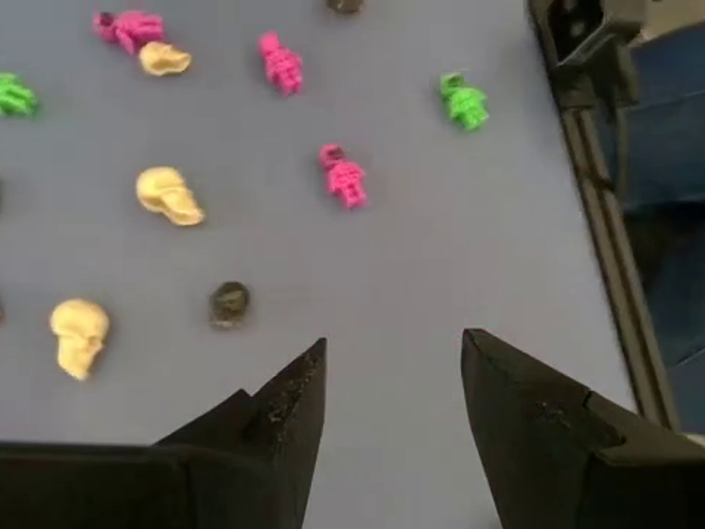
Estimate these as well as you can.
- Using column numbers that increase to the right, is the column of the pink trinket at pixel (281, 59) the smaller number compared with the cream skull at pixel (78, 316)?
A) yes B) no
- B
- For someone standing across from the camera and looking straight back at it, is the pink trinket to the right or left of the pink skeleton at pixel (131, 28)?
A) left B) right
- A
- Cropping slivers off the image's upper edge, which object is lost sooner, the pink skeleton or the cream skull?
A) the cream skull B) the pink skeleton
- B
